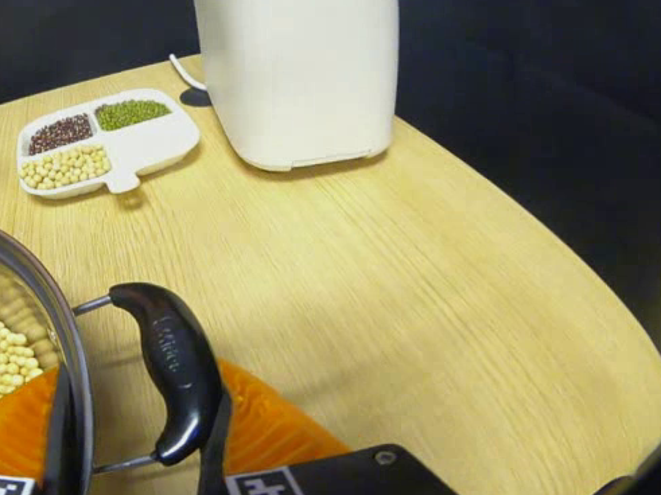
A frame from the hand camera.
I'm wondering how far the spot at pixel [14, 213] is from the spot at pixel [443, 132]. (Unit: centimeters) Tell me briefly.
Looks like 74.1 cm.
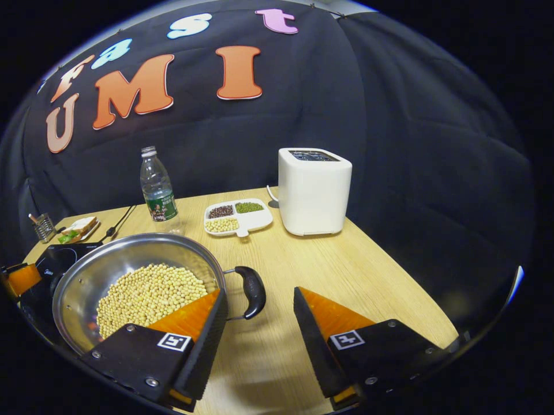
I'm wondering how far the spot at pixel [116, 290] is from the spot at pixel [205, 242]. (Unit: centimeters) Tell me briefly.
Looks like 21.7 cm.
